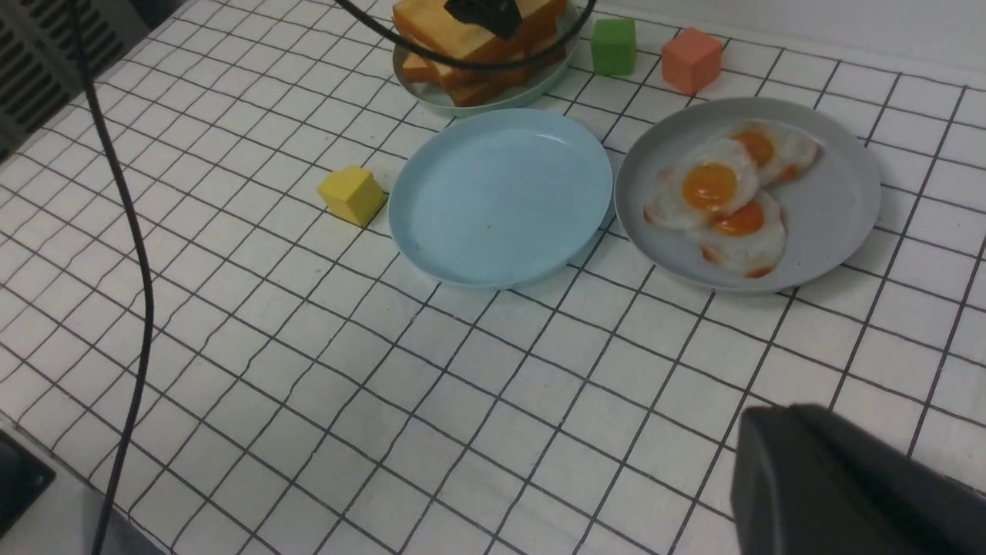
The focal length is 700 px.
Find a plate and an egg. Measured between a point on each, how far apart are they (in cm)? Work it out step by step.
Plate: pixel (830, 201), depth ≈ 52.3 cm
Egg: pixel (706, 186), depth ≈ 53.3 cm
Offset across the image ≈ 9.0 cm
Depth offset = 53.3 - 52.3 = 1.0 cm
Distance = √(offset across the image² + depth offset²) = √(9.0² + 1.0²) = 9.1 cm
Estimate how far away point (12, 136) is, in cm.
99.2
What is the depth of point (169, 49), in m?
0.837
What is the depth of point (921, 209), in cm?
50.8
